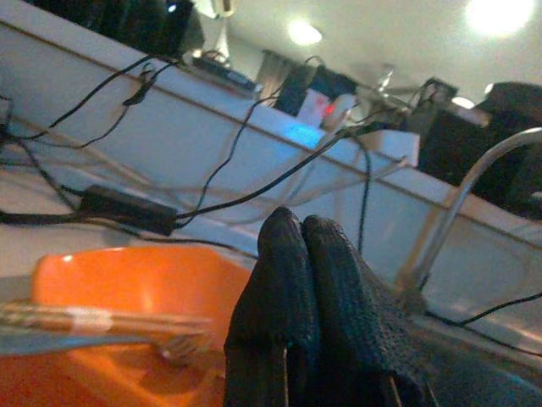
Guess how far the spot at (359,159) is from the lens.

53.6 centimeters.

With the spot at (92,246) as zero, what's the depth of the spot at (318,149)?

14.0 centimeters.

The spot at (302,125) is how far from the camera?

52.0 centimeters.

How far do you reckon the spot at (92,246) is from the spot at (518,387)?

63.5 centimeters.

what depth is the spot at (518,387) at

51.3 centimeters.

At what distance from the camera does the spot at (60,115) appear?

49.5 centimeters.

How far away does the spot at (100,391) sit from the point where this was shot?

15.7 centimeters.

